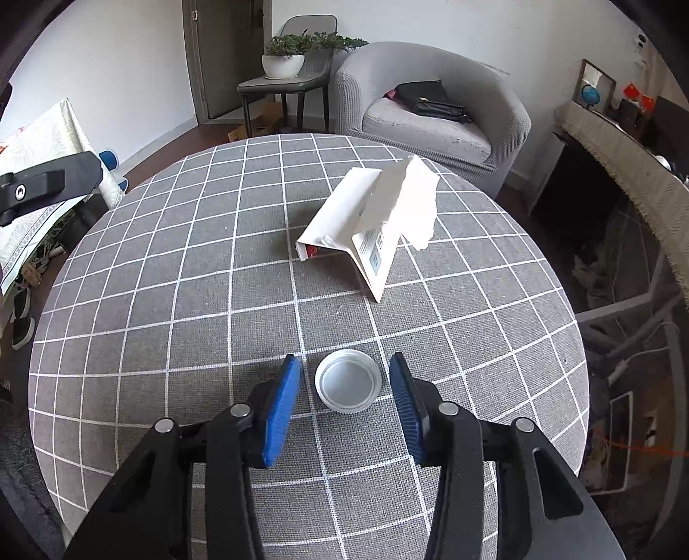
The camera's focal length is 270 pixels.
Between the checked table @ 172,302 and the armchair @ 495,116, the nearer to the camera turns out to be the checked table.
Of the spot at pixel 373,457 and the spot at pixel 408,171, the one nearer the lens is the spot at pixel 373,457.
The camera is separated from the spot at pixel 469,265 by 6.9 inches.
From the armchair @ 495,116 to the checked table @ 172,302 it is 43.2 inches.
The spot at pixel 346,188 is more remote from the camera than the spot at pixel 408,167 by 0.8 inches.
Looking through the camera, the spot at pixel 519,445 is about 2.1 inches away.
